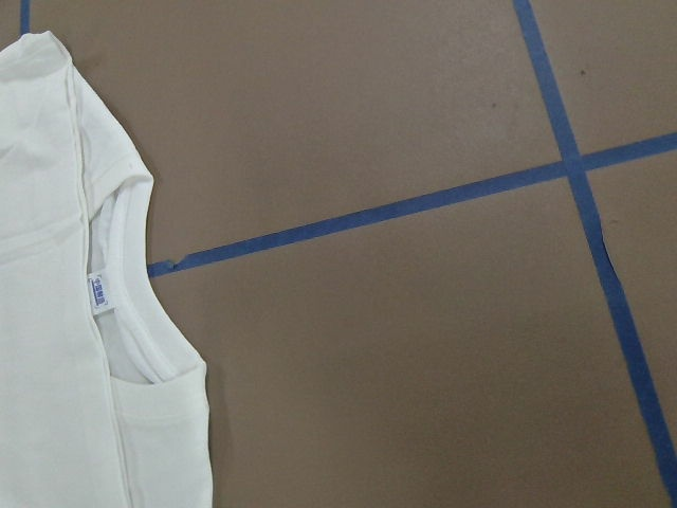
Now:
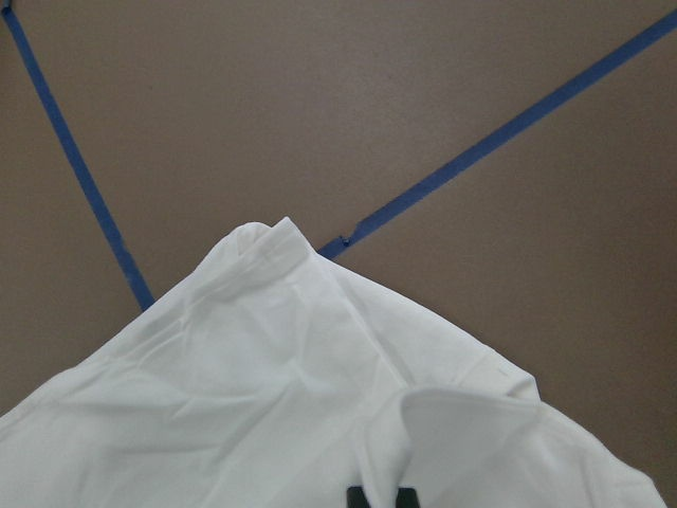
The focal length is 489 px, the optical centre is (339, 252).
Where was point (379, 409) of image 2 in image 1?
[120, 413]
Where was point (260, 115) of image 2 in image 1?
[160, 125]
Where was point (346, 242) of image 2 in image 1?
[169, 268]
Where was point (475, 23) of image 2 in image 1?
[361, 107]
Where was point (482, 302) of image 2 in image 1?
[238, 364]
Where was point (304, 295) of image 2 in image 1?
[114, 299]
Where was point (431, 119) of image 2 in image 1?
[281, 186]
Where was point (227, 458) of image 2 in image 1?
[18, 398]
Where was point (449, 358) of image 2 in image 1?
[186, 398]
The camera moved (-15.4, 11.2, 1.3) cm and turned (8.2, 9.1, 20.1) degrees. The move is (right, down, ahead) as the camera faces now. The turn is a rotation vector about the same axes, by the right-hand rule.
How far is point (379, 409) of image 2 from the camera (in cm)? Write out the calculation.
Same point in image 1: (120, 413)
Lens distortion: small
Without the rotation = (120, 413) rotated by (-8.2, -9.1, -20.1) degrees = (95, 604)
Disparity in x = 95 - 379 = -284 px
Pixels from centre = 95 - 339 = -244 px
Depth = (focal length × move right - pixels from centre × move ahead) / disparity = (489 × (-15.4) - (-244) × 1.3) / (-284) = (-7530.6 - (-317.2)) / (-284) = -7213.4 / (-284) = 25.4 cm
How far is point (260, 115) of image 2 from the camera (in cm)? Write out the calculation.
Same point in image 1: (160, 125)
Lens distortion: small
Without the rotation = (160, 125) rotated by (-8.2, -9.1, -20.1) degrees = (48, 276)
Disparity in x = 48 - 260 = -212 px
Pixels from centre = 48 - 339 = -291 px
Depth = (focal length × move right - pixels from centre × move ahead) / disparity = (489 × (-15.4) - (-291) × 1.3) / (-212) = (-7530.6 - (-378.3)) / (-212) = -7152.3 / (-212) = 33.7 cm
